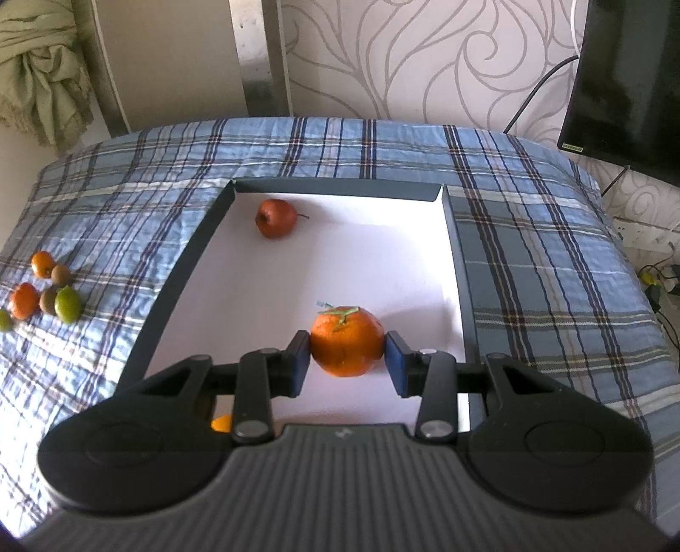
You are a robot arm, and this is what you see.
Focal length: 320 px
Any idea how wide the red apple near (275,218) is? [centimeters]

I'd estimate 3.3 cm.

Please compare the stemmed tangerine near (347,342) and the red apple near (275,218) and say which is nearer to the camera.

It looks like the stemmed tangerine is nearer.

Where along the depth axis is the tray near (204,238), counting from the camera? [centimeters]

Roughly 21.1 cm.

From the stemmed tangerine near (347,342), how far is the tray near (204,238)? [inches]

Roughly 5.5 in.

